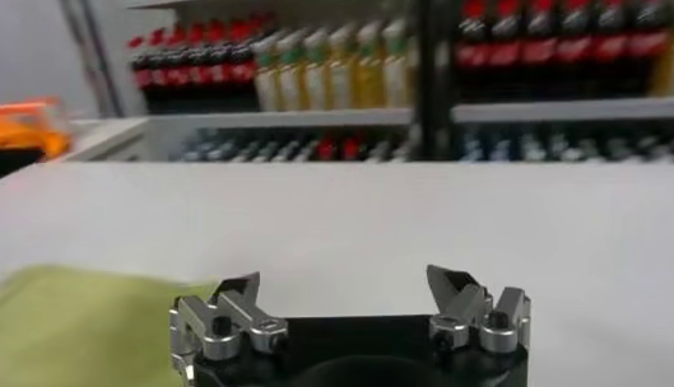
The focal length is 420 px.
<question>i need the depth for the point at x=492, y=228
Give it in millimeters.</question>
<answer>roughly 450 millimeters</answer>
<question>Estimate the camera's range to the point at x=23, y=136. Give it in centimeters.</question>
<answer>roughly 87.4 centimeters</answer>
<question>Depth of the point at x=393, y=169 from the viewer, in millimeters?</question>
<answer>roughly 608 millimeters</answer>
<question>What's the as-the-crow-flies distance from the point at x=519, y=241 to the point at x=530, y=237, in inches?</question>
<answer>roughly 0.5 inches</answer>
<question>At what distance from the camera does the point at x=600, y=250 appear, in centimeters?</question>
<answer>roughly 39.7 centimeters</answer>
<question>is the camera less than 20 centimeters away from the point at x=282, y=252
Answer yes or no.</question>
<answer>no</answer>
